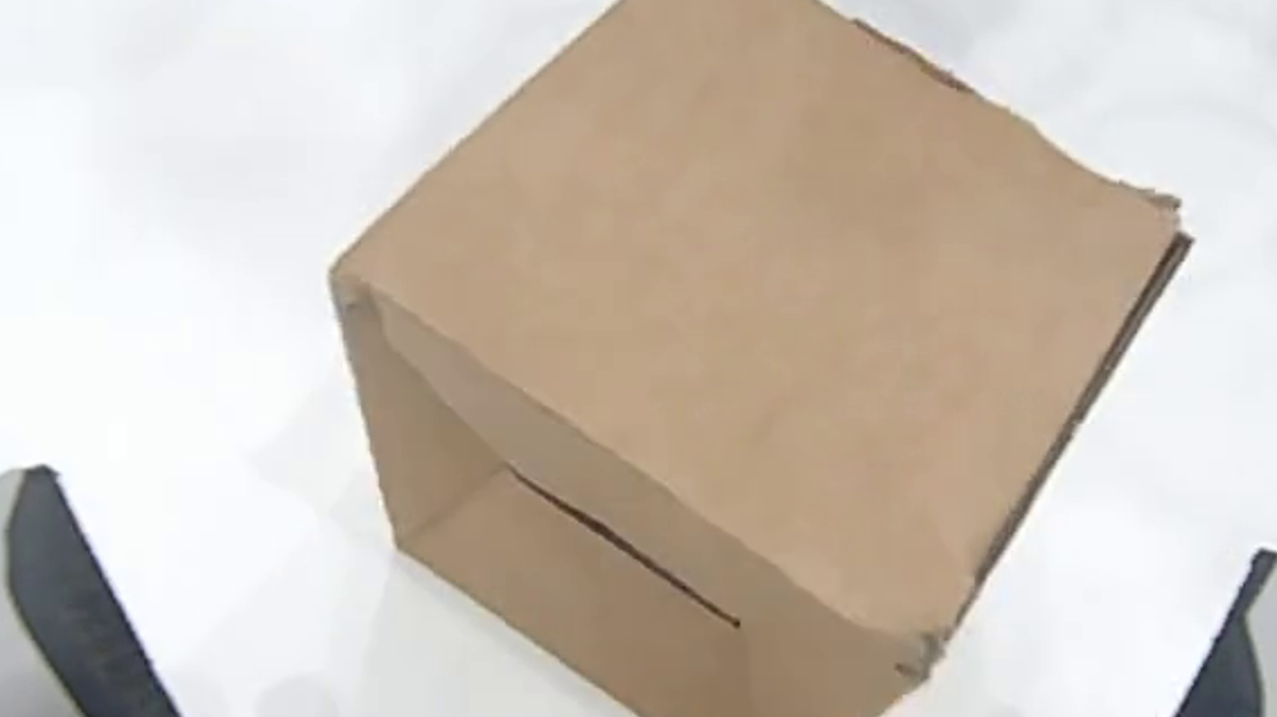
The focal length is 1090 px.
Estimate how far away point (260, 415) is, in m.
0.199
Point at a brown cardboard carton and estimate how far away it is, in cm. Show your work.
Pixel: (723, 359)
Edges: (429, 173), (1013, 527)
Size in pixels = √((1013 − 429)² + (527 − 173)²) = 683 px
Physical size ≈ 8.1 cm
Depth = focal length × physical size ÷ size in pixels = 1090 × 8.1 ÷ 683 = 12.9 cm
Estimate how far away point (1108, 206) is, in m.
0.144
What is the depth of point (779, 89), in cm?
14.4
